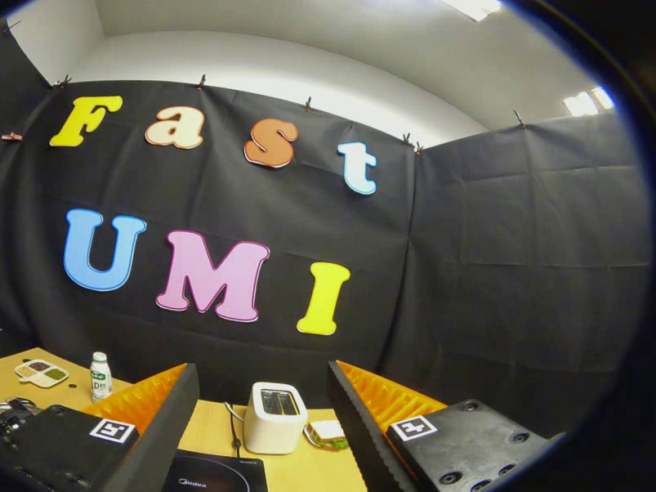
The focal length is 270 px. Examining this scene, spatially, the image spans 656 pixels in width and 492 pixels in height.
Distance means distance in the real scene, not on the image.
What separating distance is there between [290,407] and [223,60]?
187.7 cm

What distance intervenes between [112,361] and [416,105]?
261.0 centimetres

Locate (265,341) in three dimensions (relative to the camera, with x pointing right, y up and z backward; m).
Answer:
(-0.212, -0.391, -0.870)

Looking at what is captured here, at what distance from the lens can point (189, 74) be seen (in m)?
0.996

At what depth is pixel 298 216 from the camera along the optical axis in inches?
38.64

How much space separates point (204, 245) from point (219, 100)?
76.7cm

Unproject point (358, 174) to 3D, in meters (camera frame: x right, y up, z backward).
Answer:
(0.145, 0.353, -1.123)

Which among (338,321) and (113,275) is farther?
(338,321)

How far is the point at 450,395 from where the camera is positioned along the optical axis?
75.7cm

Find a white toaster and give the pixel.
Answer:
[273, 417]

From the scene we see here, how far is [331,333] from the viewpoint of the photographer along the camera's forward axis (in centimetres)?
97.4

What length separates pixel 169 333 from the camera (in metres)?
0.739

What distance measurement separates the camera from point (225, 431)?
0.511 meters

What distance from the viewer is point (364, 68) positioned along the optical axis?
1683 millimetres

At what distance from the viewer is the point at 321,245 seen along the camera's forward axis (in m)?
1.000

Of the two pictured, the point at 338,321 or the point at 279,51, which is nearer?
the point at 338,321

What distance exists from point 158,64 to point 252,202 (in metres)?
1.202

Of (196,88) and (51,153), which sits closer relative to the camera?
(51,153)
